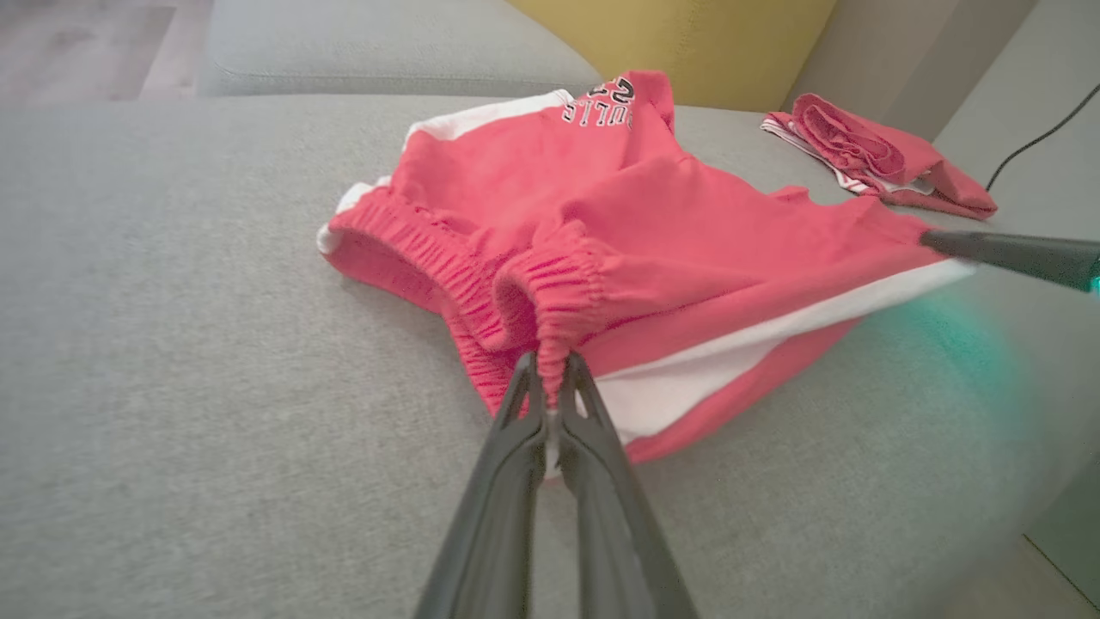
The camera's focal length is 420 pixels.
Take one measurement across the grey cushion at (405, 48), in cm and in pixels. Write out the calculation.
True size: about 51.3 cm
Opposite edges: (206, 48), (571, 48)
Size in pixels = 571 - 206 = 365 px
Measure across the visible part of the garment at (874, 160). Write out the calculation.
True size: about 26.1 cm
Opposite edges: (766, 115), (995, 210)
Size in pixels = sqrt((995 - 766)^2 + (210 - 115)^2) = 248 px
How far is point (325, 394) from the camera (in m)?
0.156
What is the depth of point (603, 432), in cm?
8.0
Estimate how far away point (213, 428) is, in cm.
14.1
